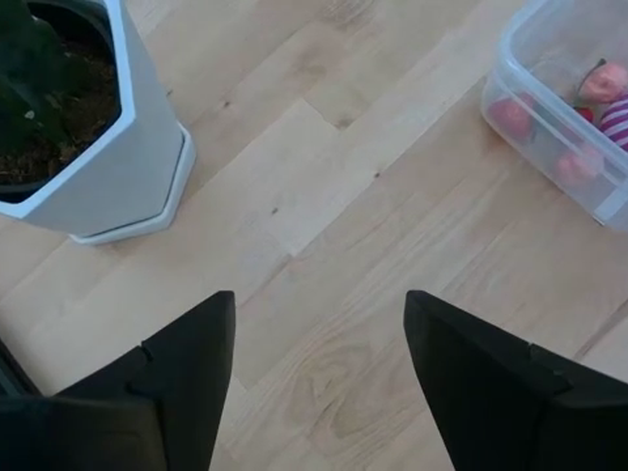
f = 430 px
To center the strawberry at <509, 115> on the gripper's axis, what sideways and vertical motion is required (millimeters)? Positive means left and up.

(-146, 36)

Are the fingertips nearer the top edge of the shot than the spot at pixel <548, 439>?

yes

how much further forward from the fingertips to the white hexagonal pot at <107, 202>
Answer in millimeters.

152

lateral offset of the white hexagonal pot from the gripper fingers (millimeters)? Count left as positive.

118

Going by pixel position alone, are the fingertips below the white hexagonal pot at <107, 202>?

yes

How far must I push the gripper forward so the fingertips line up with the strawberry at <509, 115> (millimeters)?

209

